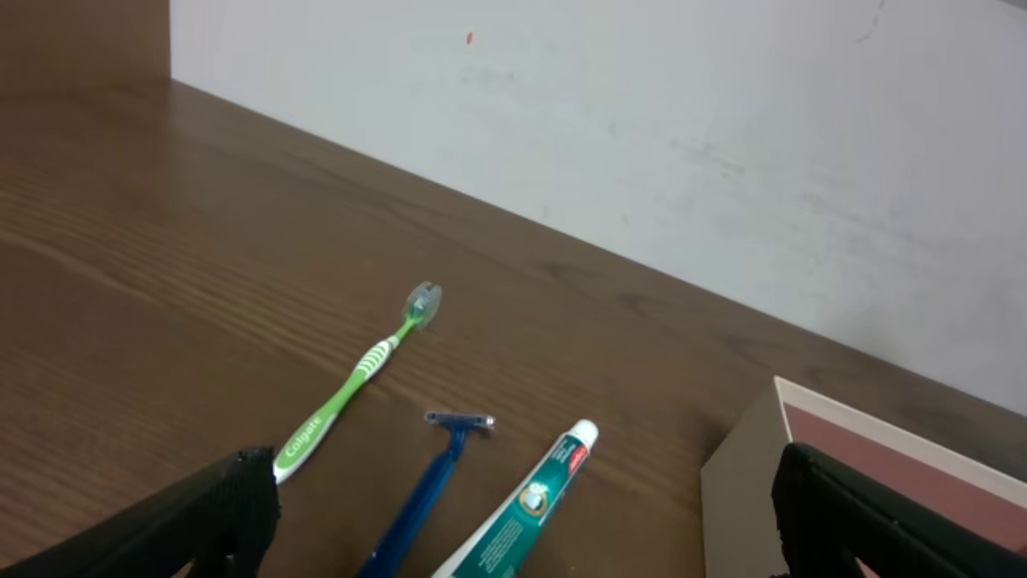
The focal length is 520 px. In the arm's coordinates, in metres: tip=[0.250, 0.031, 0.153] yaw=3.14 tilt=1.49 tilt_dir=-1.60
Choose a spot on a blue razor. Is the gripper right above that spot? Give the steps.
Blue razor: pixel (426, 496)
Where the gripper would land: below the image
Offset right in the image ≈ 0.007 m
Offset up in the image ≈ 0.113 m
Image right, in the arm's axes = (cos(yaw), sin(yaw)) = (cos(3.14), sin(3.14)) = (-1.000, 0.002)
Image up, in the arm's axes = (-sin(yaw), cos(yaw)) = (-0.002, -1.000)
Move = offset right · image right + offset up · image up = 0.007 · (-1.000, 0.002) + 0.113 · (-0.002, -1.000) = (-0.007, -0.113) m
Target = tip + move = (0.250, 0.031) + (-0.007, -0.113) = (0.243, -0.082) m
Distance to move = √((-0.007)² + (-0.113)²) = 0.113 m
Lined up (within 0.02 m)? 0.113 ≥ 0.02, so no
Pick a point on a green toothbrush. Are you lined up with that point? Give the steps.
Green toothbrush: pixel (426, 297)
Where the gripper would land: below the image
Offset right in the image ≈ -0.022 m
Offset up in the image ≈ 0.273 m
Image right, in the arm's axes = (cos(yaw), sin(yaw)) = (cos(3.14), sin(3.14)) = (-1.000, 0.002)
Image up, in the arm's axes = (-sin(yaw), cos(yaw)) = (-0.002, -1.000)
Move = offset right · image right + offset up · image up = -0.022 · (-1.000, 0.002) + 0.273 · (-0.002, -1.000) = (0.021, -0.273) m
Target = tip + move = (0.250, 0.031) + (0.021, -0.273) = (0.271, -0.242) m
Distance to move = √(0.021² + (-0.273)²) = 0.274 m
Lined up (within 0.02 m)? 0.274 ≥ 0.02, so no
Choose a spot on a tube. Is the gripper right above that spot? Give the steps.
Tube: pixel (490, 538)
Where the gripper would land: below the image
Offset right in the image ≈ 0.040 m
Offset up in the image ≈ 0.090 m
Image right, in the arm's axes = (cos(yaw), sin(yaw)) = (cos(3.14), sin(3.14)) = (-1.000, 0.002)
Image up, in the arm's axes = (-sin(yaw), cos(yaw)) = (-0.002, -1.000)
Move = offset right · image right + offset up · image up = 0.040 · (-1.000, 0.002) + 0.090 · (-0.002, -1.000) = (-0.040, -0.090) m
Target = tip + move = (0.250, 0.031) + (-0.040, -0.090) = (0.210, -0.059) m
Distance to move = √((-0.040)² + (-0.090)²) = 0.098 m
Lined up (within 0.02 m)? 0.098 ≥ 0.02, so no
